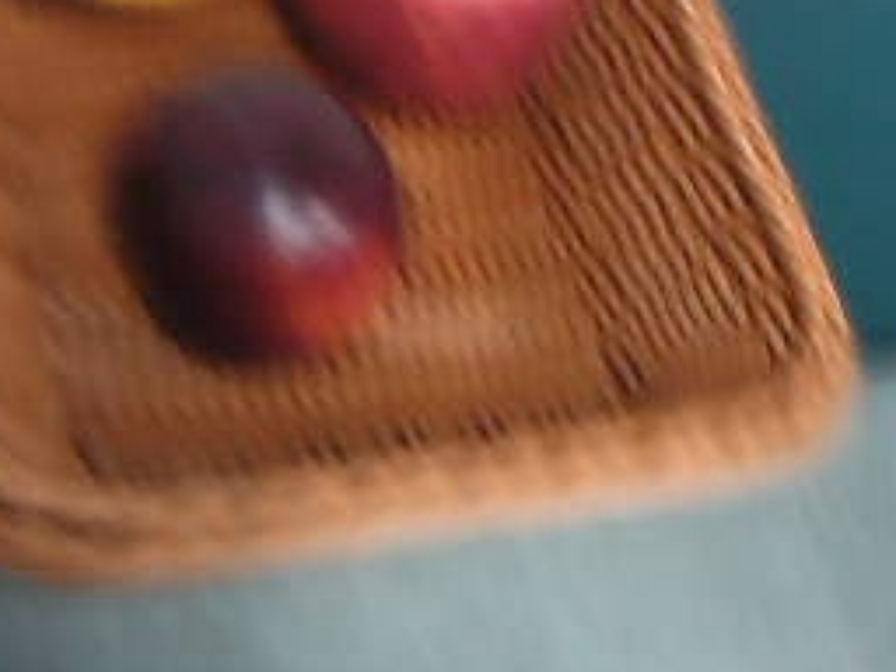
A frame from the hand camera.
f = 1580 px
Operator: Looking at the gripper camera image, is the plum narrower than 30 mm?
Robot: no
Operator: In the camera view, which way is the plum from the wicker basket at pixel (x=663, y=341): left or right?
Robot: left
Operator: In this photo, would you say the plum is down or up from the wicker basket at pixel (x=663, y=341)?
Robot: up
